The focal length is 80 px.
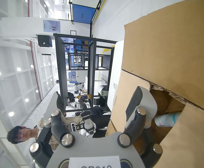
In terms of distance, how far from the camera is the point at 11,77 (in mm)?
3801

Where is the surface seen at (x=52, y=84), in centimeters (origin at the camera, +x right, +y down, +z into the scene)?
(-346.7, -6.8, 579.0)

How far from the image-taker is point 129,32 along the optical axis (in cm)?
18.6

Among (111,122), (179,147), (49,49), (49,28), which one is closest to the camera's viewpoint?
(179,147)

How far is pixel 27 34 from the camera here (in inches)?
127.83

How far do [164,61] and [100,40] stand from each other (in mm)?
740

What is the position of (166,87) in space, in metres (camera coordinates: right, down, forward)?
(0.114, 0.003, 0.126)

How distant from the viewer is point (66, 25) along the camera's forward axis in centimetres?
321.9

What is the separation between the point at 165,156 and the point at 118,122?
0.526 feet

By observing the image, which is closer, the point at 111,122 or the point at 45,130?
the point at 45,130

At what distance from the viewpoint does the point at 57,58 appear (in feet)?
2.24

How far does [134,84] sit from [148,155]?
0.15 m

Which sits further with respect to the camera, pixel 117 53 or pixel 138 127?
pixel 117 53

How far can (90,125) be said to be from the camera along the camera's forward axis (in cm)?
43.5

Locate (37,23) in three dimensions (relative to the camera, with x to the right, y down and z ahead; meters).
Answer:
(-2.633, -2.705, 3.101)

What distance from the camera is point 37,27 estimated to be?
10.360ft

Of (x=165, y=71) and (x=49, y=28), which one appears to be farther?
(x=49, y=28)

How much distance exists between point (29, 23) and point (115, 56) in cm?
464.3

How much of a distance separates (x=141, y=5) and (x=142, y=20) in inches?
57.87

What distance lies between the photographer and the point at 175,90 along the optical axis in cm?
11.3

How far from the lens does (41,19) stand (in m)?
3.04

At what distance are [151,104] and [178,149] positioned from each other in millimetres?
116

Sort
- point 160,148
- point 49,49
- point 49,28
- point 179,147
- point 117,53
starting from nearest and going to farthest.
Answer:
point 160,148
point 179,147
point 117,53
point 49,28
point 49,49
